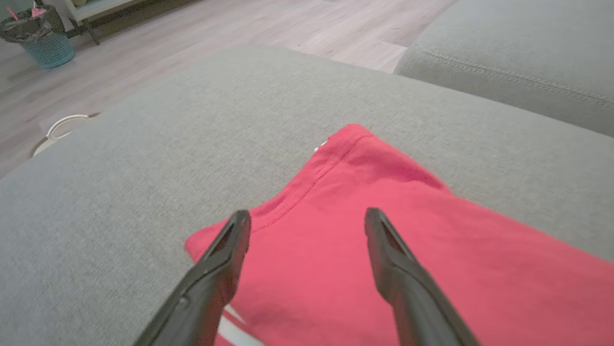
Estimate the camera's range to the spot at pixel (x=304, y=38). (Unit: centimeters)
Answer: 153.6 centimeters.
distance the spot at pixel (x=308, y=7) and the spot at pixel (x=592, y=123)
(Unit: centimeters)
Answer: 186.7 centimeters.
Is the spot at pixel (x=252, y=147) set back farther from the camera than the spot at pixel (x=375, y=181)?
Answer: Yes.
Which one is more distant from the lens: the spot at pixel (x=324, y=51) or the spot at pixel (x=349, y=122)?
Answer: The spot at pixel (x=324, y=51).
